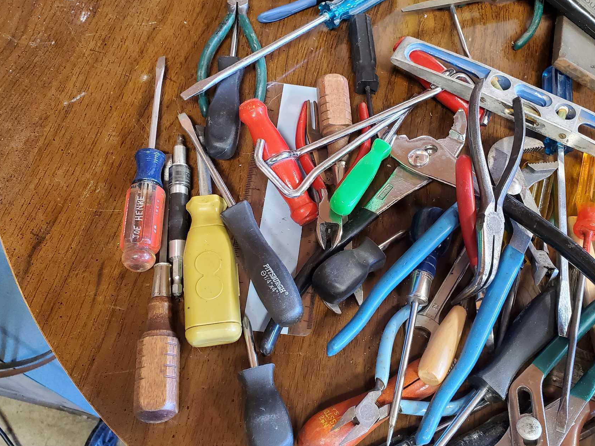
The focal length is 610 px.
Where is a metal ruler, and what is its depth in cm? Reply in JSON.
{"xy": [258, 203], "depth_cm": 47.6}
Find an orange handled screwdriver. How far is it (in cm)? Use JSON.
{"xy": [145, 196], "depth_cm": 44.7}
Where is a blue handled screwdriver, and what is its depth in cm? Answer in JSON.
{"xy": [325, 16], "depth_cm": 52.6}
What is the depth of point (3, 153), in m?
0.465
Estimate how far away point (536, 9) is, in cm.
55.5
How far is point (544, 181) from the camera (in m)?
0.490
